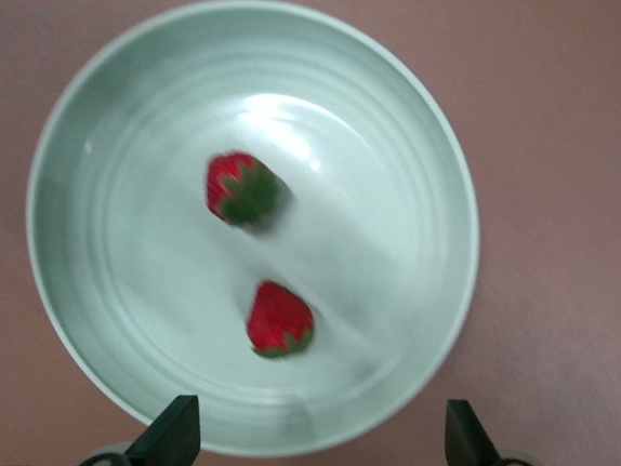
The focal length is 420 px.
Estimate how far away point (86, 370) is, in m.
0.193
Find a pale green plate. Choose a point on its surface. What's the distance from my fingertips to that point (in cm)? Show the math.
Where the fingertips would meet: at (323, 422), depth ≈ 16.4 cm
Pale green plate: at (434, 162), depth ≈ 18.3 cm
Ahead = object depth - fingertip depth = 18.3 - 16.4 = 1.9 cm
Right of the fingertips ≈ 4.7 cm
Down from the fingertips ≈ -10.7 cm
Distance = sqrt(ahead^2 + right^2 + down^2) = sqrt(1.9^2 + 4.7^2 + (-10.7)^2) = 11.8 cm
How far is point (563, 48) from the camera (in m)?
0.187
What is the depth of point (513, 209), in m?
0.198
